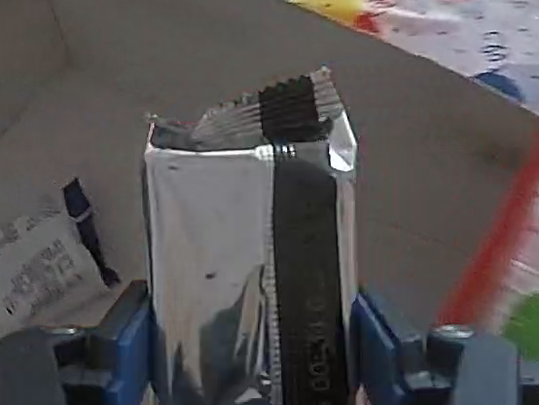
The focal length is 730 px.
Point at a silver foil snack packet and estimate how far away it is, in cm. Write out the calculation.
Position in the image: (249, 195)
Edge pixels: (151, 290), (356, 283)
Apparent span = sqrt((356 - 151)^2 + (290 - 283)^2) = 205 px
Real span: about 3.4 cm
Distance = focal length * real span / apparent span = 730 * 3.4 / 205 = 12.1 cm
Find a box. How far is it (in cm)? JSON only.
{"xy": [81, 32], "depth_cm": 39.7}
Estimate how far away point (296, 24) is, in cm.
29.1
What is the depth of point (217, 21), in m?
0.32
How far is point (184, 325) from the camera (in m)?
0.12
